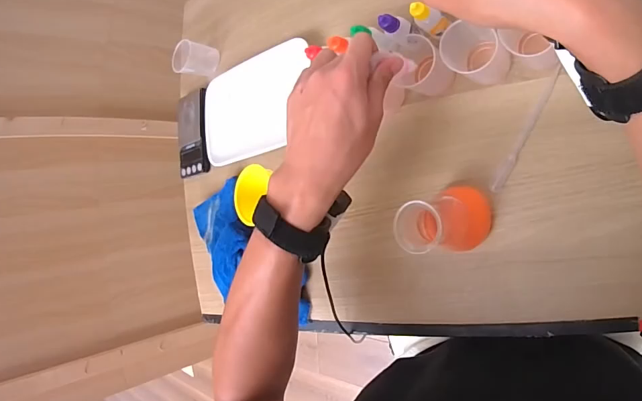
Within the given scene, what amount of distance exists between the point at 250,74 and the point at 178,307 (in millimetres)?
526

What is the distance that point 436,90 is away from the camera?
407 mm

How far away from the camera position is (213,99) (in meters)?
0.60

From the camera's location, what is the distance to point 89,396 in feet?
2.33

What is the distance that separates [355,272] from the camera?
0.47 metres

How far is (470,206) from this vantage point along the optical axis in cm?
36.6

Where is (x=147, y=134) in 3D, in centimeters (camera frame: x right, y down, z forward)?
(-38.8, -14.8, 85.0)

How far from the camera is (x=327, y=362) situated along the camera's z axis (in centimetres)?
144.9

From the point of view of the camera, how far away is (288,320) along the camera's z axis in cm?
35.5

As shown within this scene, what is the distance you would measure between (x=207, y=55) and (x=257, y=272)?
438 mm

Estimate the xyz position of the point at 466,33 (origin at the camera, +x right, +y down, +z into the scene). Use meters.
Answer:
(0.141, -0.176, 0.383)

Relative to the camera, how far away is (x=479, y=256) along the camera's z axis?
383 mm

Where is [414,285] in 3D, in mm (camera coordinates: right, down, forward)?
(102, 93, 437)

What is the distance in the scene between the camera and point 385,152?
444mm

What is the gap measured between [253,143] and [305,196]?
0.856 feet
